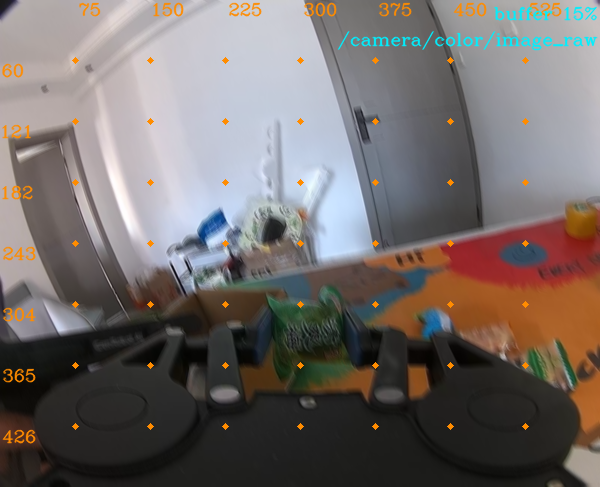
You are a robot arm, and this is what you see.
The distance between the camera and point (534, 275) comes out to 32.9 centimetres.
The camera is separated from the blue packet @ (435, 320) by 29.5 centimetres.
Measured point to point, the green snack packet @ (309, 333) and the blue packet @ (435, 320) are 23.1 centimetres apart.
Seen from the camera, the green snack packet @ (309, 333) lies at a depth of 12.3 centimetres.
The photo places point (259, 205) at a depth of 169.2 centimetres.
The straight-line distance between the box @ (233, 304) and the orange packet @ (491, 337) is 31.4 centimetres.
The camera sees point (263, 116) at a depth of 179.4 centimetres.
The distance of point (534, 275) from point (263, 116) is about 186.9 centimetres.
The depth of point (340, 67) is 159.3 centimetres.
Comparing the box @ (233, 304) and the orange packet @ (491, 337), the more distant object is the box.
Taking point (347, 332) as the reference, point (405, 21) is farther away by 125.5 centimetres.
